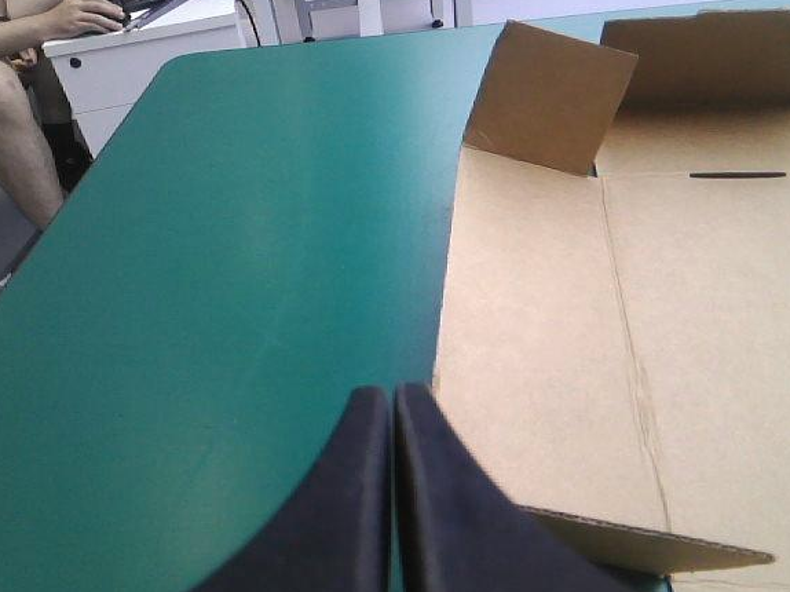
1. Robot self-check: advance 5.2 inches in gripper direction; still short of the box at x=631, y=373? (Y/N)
Y.
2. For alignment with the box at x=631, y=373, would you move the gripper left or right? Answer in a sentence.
Compared with the jaws, the box at x=631, y=373 is off to the right.
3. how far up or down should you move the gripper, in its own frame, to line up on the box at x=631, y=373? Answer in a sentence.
For the arm to point straight at the box at x=631, y=373, its up/down shift in the gripper's own frame is 3.9 inches down.
